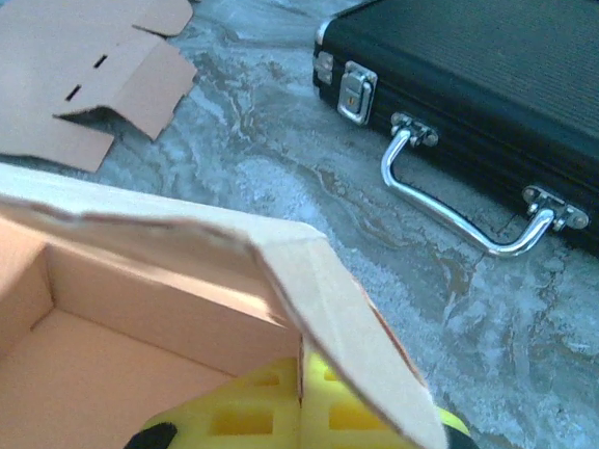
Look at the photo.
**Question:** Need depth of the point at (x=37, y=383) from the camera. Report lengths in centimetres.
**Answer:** 17.3 centimetres

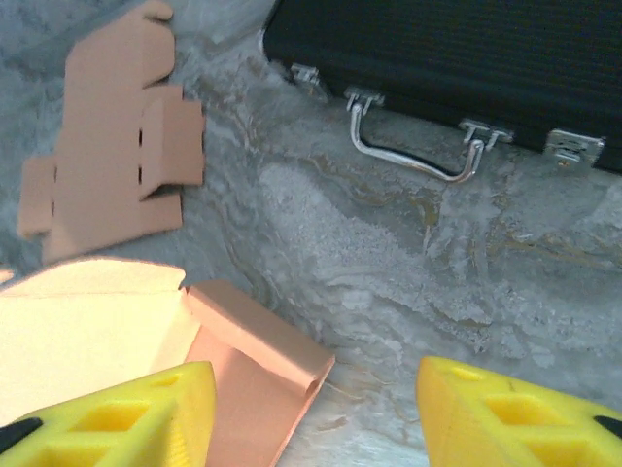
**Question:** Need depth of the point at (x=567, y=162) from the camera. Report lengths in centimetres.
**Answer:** 22.4 centimetres

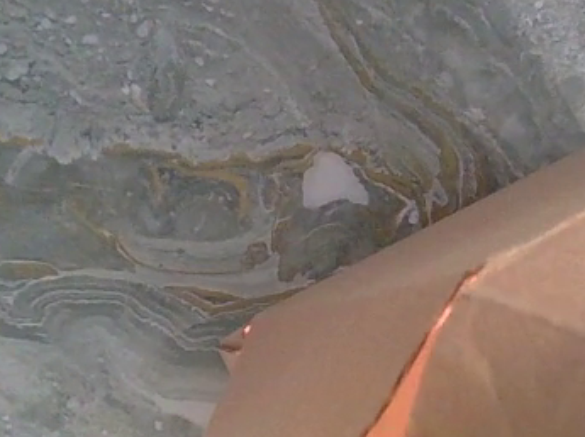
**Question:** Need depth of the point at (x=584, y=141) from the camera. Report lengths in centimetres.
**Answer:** 23.8 centimetres

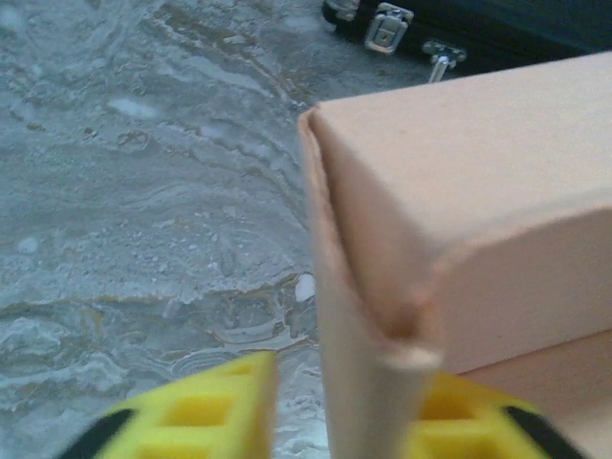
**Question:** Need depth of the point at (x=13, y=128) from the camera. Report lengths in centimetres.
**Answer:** 25.0 centimetres

